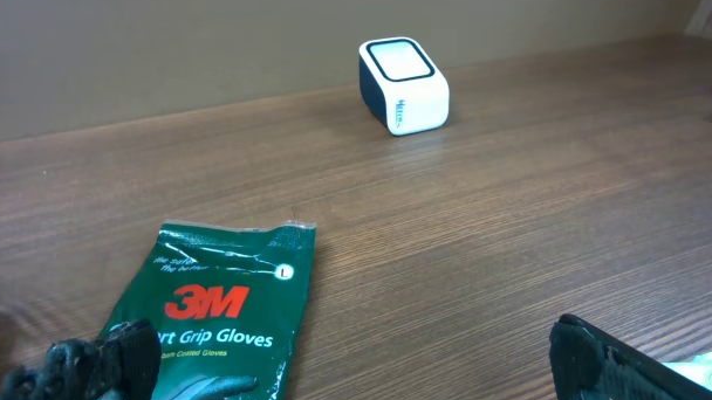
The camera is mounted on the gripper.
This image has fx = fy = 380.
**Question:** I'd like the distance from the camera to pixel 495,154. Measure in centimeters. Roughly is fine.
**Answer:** 45 centimeters

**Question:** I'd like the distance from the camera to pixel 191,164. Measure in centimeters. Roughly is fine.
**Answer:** 44 centimeters

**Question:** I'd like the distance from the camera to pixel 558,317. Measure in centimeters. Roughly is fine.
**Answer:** 27 centimeters

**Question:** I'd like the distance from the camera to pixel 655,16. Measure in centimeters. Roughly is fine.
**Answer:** 79 centimeters

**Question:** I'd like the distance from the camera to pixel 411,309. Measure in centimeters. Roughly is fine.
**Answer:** 28 centimeters

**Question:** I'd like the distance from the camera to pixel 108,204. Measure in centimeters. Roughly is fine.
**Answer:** 39 centimeters

